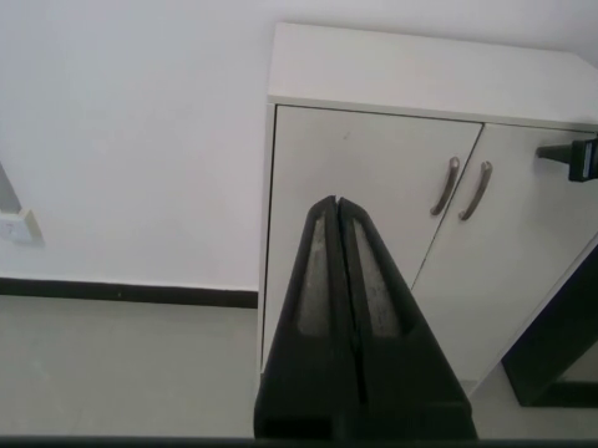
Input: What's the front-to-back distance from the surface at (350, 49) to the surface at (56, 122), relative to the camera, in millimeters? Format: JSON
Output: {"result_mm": 136}
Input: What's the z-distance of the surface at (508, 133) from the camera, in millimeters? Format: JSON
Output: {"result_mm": 340}
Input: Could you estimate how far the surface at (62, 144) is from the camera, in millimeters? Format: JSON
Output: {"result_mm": 566}
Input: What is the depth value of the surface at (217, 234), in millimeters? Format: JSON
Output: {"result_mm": 679}
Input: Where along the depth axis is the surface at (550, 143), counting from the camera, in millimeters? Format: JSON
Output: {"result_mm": 349}
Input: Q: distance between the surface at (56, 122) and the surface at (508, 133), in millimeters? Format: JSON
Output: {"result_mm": 541}
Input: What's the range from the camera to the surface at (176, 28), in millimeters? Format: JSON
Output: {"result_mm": 468}
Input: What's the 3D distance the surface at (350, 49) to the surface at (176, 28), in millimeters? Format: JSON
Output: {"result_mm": 206}
